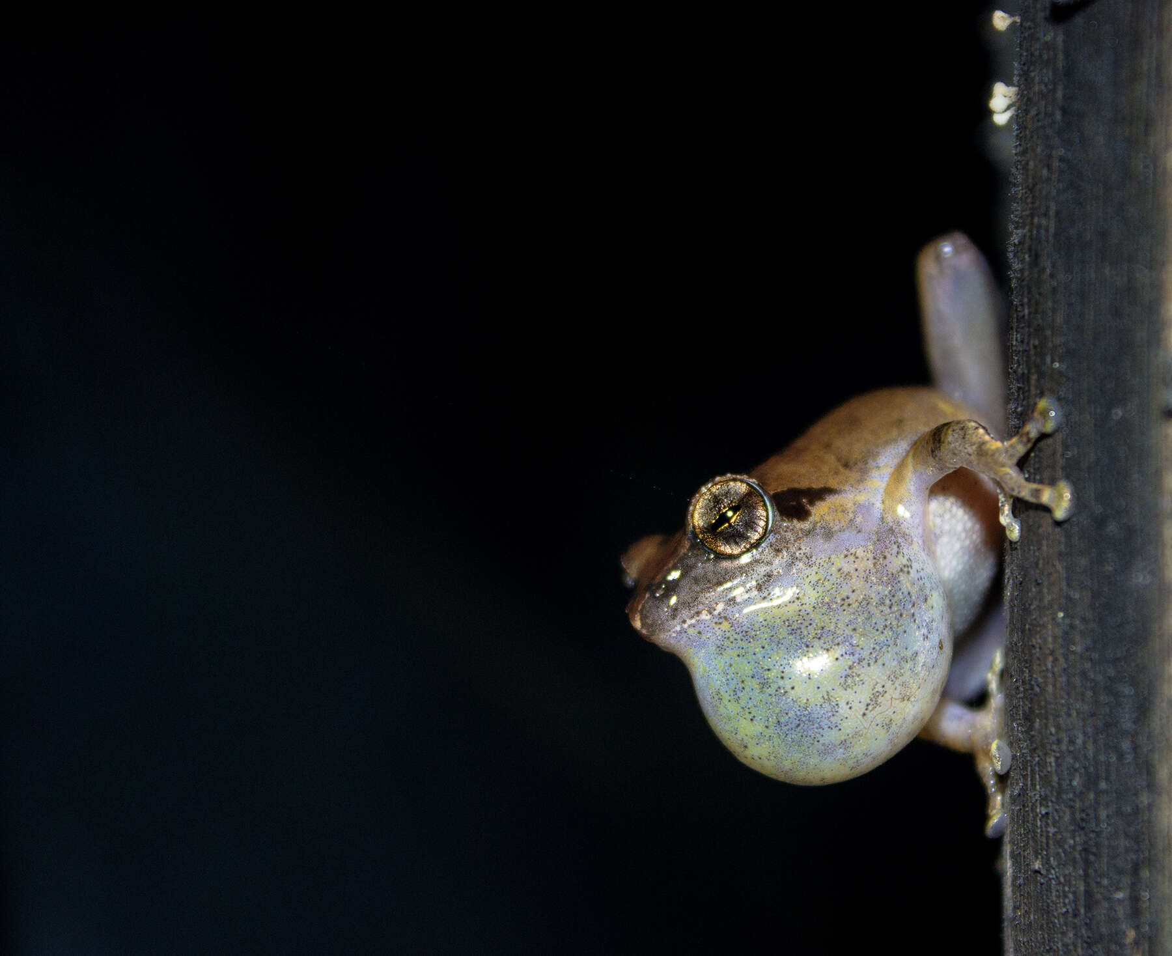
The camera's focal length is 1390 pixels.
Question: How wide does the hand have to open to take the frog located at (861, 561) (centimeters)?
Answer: Maybe 1.7 cm.

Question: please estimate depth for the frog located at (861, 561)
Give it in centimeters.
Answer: About 7.0 cm from the camera.

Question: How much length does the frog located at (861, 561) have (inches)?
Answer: Around 1.1 in, longest side.

